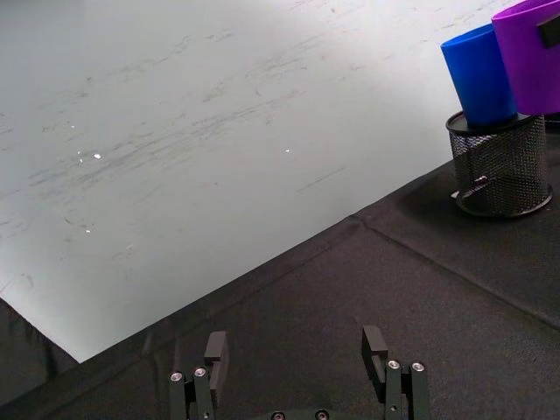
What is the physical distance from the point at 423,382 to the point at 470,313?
163 millimetres

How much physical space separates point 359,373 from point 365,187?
1.871 ft

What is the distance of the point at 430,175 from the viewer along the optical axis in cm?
48.2

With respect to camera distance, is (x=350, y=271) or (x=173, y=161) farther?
(x=173, y=161)

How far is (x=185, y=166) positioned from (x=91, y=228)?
20.7 centimetres

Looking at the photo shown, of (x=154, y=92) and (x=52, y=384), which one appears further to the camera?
(x=154, y=92)

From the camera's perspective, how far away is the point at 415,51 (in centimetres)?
72.0

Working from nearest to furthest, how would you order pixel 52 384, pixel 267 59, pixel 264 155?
pixel 52 384 → pixel 267 59 → pixel 264 155

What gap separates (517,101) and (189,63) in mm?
503

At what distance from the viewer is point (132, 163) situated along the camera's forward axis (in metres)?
0.62

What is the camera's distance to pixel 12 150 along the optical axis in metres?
0.56

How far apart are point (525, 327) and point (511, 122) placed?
0.18 metres

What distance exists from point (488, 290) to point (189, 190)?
1.740 ft

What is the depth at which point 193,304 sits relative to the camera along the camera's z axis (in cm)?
42.3

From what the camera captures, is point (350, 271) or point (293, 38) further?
point (293, 38)

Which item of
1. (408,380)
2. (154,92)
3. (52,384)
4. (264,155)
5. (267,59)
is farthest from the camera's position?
(264,155)

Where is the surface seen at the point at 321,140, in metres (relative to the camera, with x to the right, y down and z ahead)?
(0.084, -0.134, 0.720)

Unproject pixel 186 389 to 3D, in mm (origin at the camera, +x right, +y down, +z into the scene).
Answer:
(-39, 77, 142)

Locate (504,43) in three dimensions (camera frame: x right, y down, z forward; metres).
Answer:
(0.174, -0.126, 0.266)

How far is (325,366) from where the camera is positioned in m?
0.28

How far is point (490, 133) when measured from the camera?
0.32 meters

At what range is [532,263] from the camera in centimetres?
29.0

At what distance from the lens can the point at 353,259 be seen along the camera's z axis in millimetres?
388
